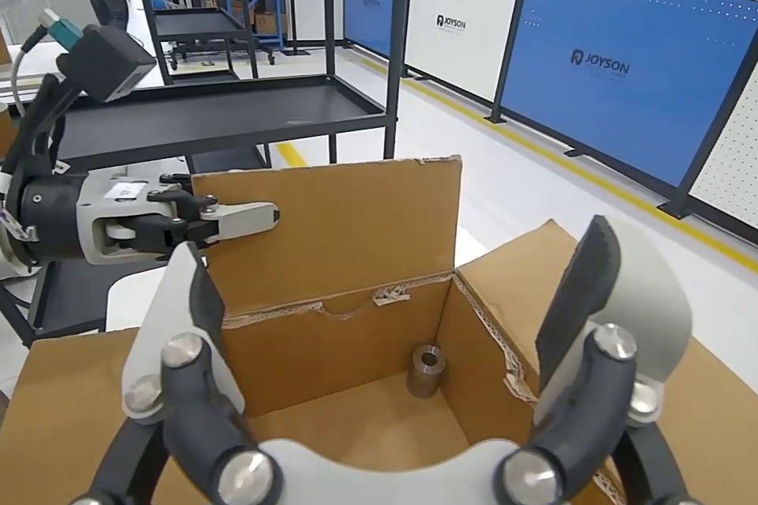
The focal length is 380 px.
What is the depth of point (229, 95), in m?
0.866
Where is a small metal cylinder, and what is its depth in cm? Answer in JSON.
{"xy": [429, 361], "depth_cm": 43.7}
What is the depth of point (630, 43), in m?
2.074
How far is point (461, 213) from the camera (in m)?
1.858
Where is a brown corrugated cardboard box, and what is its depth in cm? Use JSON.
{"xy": [320, 370], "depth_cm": 40.2}
